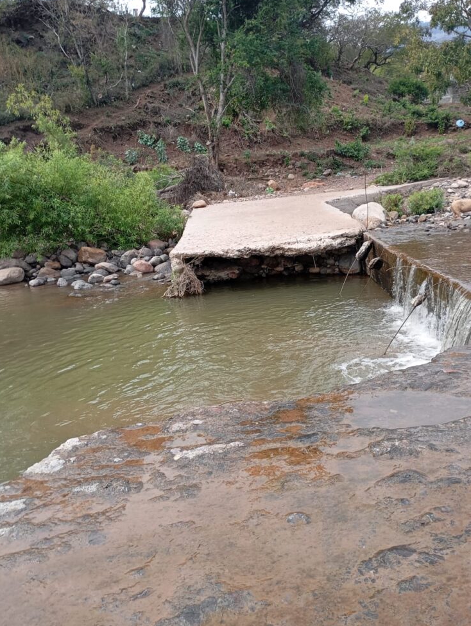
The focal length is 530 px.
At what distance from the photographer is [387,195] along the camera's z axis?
11221mm

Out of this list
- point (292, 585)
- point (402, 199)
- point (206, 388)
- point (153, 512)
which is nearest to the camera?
point (292, 585)

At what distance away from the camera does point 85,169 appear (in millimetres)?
11552

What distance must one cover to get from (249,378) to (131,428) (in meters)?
1.90

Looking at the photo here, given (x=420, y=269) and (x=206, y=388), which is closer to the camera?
(x=206, y=388)

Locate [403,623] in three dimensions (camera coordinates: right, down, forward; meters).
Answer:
(0.49, 0.91, 1.55)

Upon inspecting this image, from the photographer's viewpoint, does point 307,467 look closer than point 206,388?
Yes

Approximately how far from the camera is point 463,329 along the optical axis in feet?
16.8

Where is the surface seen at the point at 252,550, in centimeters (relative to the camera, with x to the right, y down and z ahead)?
(6, 88, 196)

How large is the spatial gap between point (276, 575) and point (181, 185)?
1424cm

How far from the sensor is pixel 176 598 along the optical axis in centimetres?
175

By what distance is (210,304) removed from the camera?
7.90 m

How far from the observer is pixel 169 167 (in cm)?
1793

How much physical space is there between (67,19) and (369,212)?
21727mm

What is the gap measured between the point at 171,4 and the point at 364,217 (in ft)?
39.2

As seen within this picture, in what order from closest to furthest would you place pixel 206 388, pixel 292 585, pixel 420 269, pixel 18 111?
pixel 292 585, pixel 206 388, pixel 420 269, pixel 18 111

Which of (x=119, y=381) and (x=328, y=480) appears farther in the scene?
(x=119, y=381)

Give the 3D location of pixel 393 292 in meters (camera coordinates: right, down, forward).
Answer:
(2.20, -0.29, 7.35)

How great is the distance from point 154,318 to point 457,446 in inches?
215

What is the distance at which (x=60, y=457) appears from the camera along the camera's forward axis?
304 centimetres

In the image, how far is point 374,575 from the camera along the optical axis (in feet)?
5.76

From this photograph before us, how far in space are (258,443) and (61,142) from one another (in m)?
16.5

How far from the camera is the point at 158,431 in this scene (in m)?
3.29
